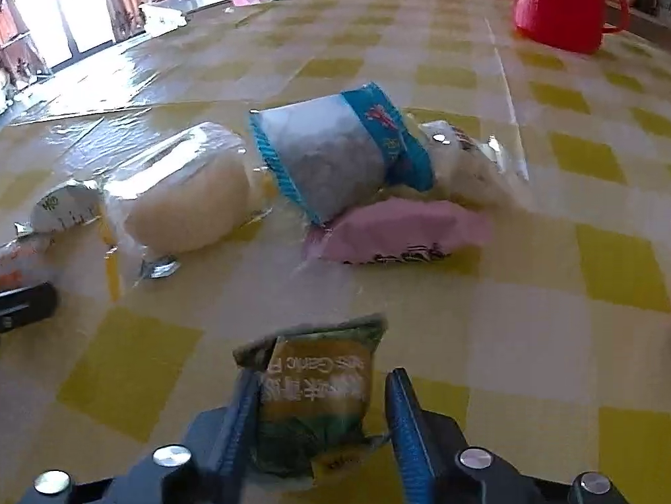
[request] In the real world, how long is the pink packet located at (392, 230)? No need to be exact.
[reply] 0.09 meters.
[request] will need to grip the pink packet located at (392, 230), how wide is it
No need to be exact.
[reply] 0.03 meters.
[request] Range to the pink packet located at (392, 230)? No need to be exact.
[reply] 0.18 meters.
